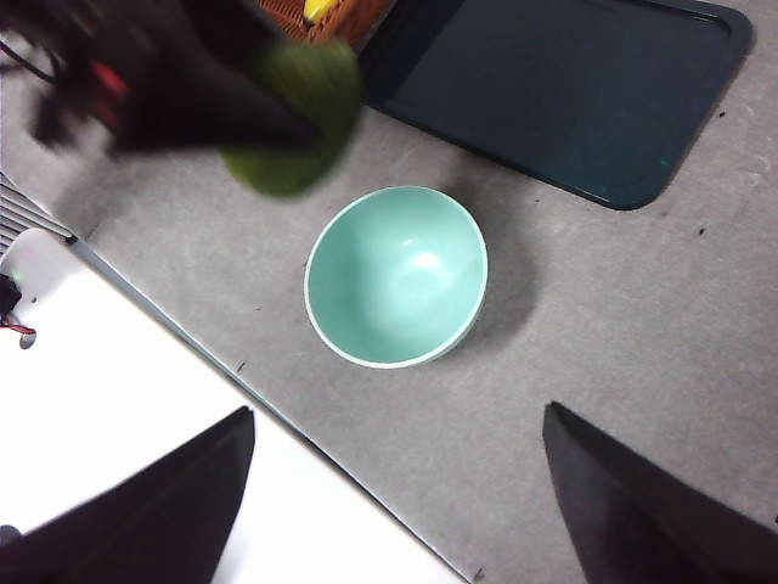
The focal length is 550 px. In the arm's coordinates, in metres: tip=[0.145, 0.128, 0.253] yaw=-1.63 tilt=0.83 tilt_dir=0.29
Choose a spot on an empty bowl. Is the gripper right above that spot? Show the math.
Empty bowl: pixel (398, 278)
Spot straight below the gripper: (535, 485)
Offset right in the picture ≈ -0.084 m
Offset up in the picture ≈ 0.141 m
Picture right, in the arm's axes = (cos(yaw), sin(yaw)) = (cos(-1.63), sin(-1.63)) = (-0.059, -0.998)
Picture up, in the arm's axes = (-sin(yaw), cos(yaw)) = (0.998, -0.059)
Move = offset right × picture right + offset up × picture up = -0.084 × (-0.059, -0.998) + 0.141 × (0.998, -0.059) = (0.146, 0.076) m
Goal = tip + move = (0.145, 0.128) + (0.146, 0.076) = (0.291, 0.204) m
Distance to move = √(0.146² + 0.076²) = 0.165 m
Lined up (within 0.02 m)? 0.165 ≥ 0.02, so no
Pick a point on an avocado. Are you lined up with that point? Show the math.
Avocado: pixel (328, 102)
Spot straight below the gripper: (535, 485)
Offset right in the picture ≈ -0.048 m
Offset up in the picture ≈ 0.138 m
Picture right, in the arm's axes = (cos(yaw), sin(yaw)) = (cos(-1.63), sin(-1.63)) = (-0.059, -0.998)
Picture up, in the arm's axes = (-sin(yaw), cos(yaw)) = (0.998, -0.059)
Move = offset right × picture right + offset up × picture up = -0.048 × (-0.059, -0.998) + 0.138 × (0.998, -0.059) = (0.141, 0.040) m
Goal = tip + move = (0.145, 0.128) + (0.141, 0.040) = (0.286, 0.168) m
Distance to move = √(0.141² + 0.040²) = 0.147 m
Lined up (within 0.02 m)? 0.147 ≥ 0.02, so no
